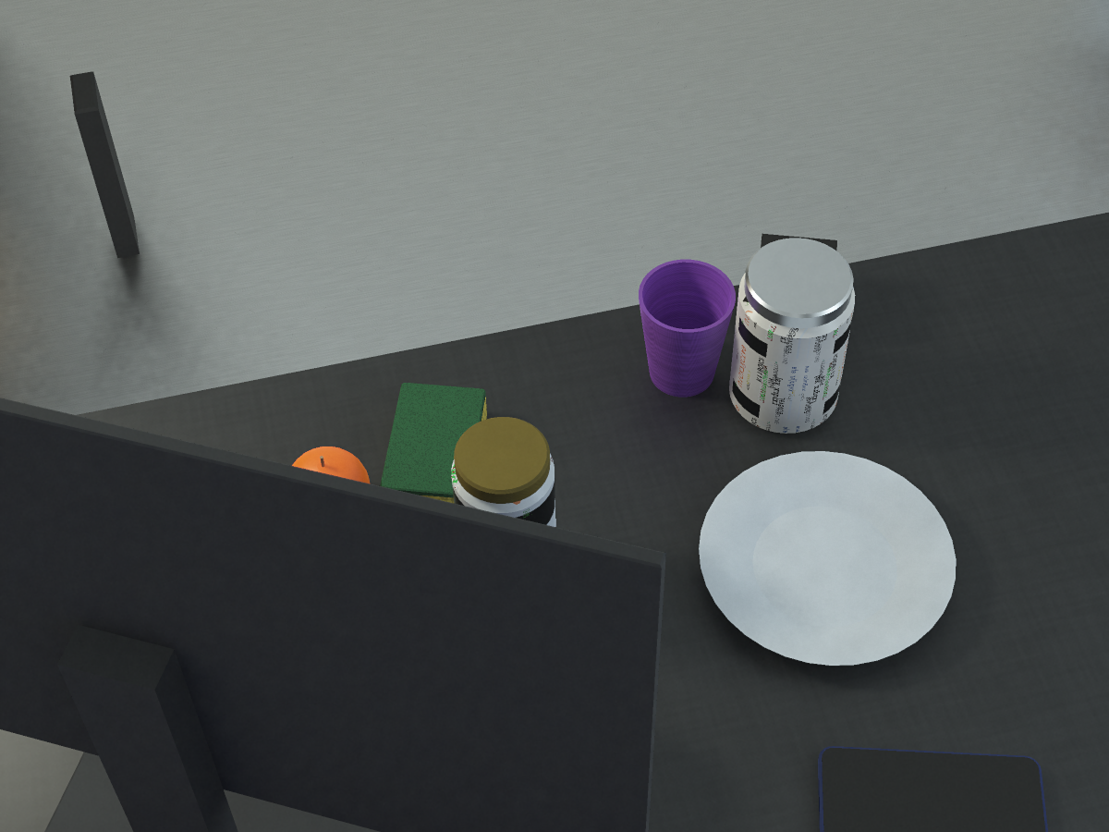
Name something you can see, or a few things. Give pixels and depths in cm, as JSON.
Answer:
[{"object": "plate", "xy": [827, 558], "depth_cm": 130.7}, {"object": "jar", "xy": [791, 335], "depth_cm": 128.6}]

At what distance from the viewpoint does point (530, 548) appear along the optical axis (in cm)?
77.8

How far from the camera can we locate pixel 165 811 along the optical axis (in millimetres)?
1063

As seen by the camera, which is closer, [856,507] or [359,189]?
[856,507]

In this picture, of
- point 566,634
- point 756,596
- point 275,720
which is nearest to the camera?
point 566,634

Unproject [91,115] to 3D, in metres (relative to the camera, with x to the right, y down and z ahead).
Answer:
(-0.619, -0.402, 2.436)

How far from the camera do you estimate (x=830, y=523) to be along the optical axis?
1.325 meters

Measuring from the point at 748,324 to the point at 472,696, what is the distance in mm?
488

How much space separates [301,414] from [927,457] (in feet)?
1.561

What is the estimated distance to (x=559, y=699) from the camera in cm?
87.6

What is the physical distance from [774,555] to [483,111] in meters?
1.653

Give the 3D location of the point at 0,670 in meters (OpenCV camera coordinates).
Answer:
(-0.316, 0.145, 1.040)

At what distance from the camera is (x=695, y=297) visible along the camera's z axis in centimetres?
139.1

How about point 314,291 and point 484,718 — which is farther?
point 314,291

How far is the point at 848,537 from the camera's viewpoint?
4.323 ft

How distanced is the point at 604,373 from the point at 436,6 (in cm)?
171.1

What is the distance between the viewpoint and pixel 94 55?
292.9 cm

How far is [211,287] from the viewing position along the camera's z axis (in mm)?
2619
